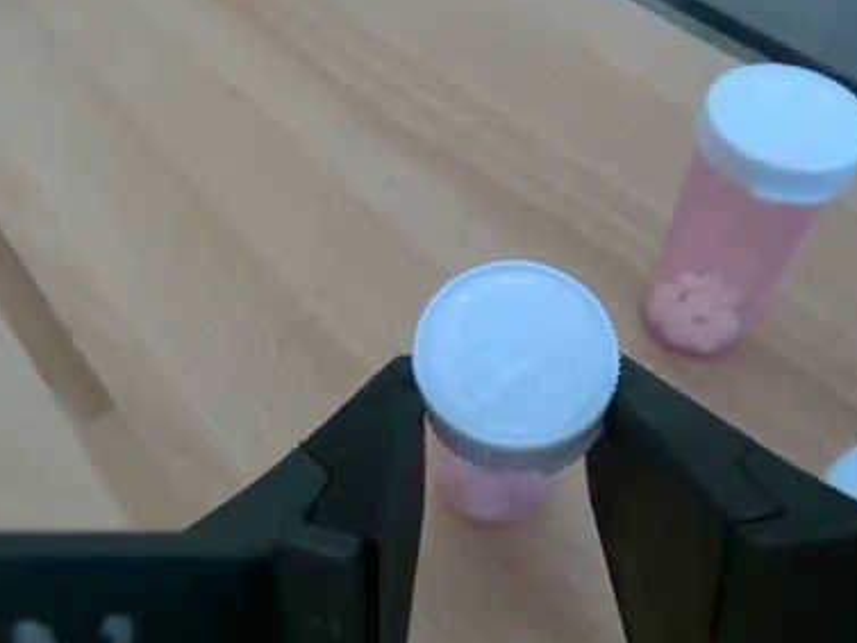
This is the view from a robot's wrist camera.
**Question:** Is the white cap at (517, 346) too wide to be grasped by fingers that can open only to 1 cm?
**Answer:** yes

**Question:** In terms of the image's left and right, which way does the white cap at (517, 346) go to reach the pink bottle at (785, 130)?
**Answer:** right

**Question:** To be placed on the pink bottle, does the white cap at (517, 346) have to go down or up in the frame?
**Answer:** up

